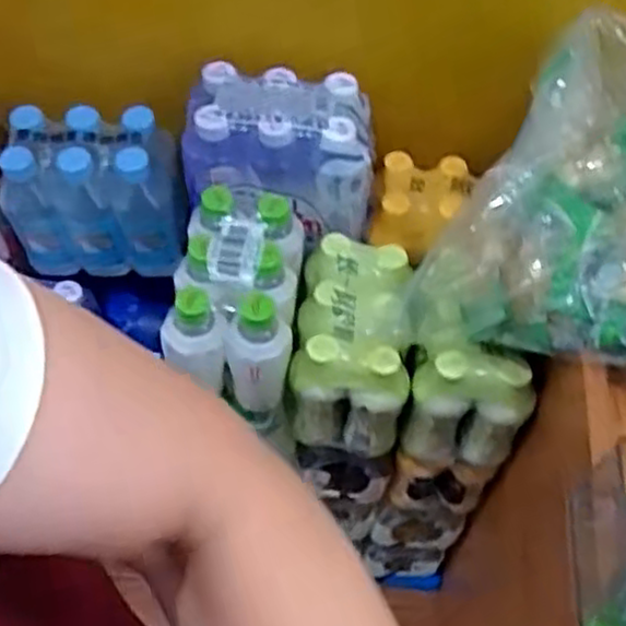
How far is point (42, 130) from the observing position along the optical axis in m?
0.81

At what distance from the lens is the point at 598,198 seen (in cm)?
66.3

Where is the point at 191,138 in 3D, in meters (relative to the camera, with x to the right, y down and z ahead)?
(-0.111, -0.160, 0.737)

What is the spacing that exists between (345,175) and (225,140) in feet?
0.38

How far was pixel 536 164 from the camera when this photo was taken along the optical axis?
0.65 metres

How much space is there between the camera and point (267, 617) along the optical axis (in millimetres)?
275

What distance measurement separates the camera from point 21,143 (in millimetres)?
803

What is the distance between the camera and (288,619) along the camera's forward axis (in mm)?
275

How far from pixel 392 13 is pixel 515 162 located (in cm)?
24.6

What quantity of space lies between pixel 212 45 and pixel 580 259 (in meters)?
0.48

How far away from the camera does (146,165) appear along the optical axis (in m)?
0.79

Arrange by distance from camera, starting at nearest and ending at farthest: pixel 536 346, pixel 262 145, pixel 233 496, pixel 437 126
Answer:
pixel 233 496 → pixel 536 346 → pixel 262 145 → pixel 437 126

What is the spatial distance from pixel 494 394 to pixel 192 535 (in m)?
0.48

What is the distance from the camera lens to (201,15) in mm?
836

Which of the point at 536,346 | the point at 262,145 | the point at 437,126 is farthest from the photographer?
the point at 437,126

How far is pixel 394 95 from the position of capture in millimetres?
894

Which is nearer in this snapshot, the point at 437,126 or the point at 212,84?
the point at 212,84

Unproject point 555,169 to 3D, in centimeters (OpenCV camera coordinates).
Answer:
(19.9, -11.7, 65.8)

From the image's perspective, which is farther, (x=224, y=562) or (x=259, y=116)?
(x=259, y=116)

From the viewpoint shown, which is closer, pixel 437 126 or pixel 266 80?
pixel 266 80

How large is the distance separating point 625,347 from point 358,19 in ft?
1.45

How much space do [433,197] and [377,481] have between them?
328mm

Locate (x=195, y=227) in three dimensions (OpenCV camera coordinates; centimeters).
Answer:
(-11.0, -8.0, 75.0)
